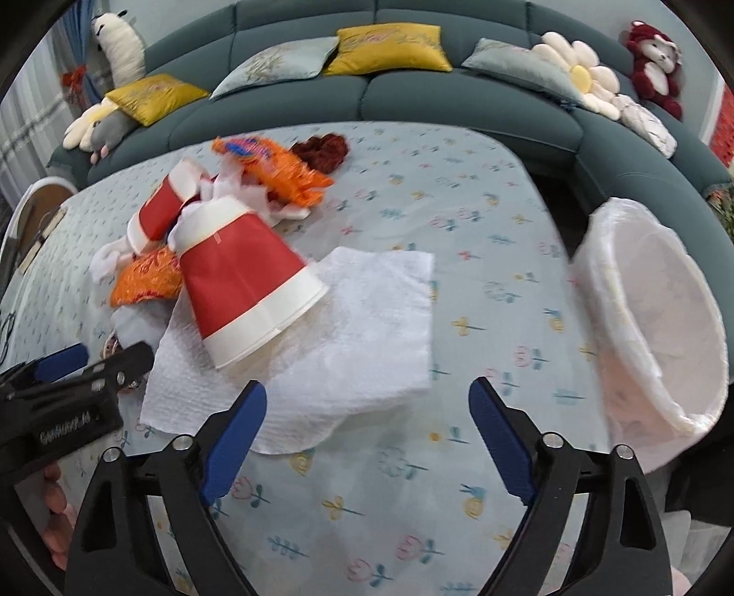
> Does the camera see the point at (407, 409) at a greater distance than the point at (194, 139)? Yes or no?
No
> Roughly how far is the point at (249, 424) from the point at (407, 409) in the actual scene in millimeters? Roughly is fine. Digits only.
89
> In terms of distance to the camera, which is greater: the point at (454, 373) or the point at (270, 221)?
point at (270, 221)
> Compared with the point at (249, 424), is the point at (547, 314) farther from the camera? Yes or no?
Yes
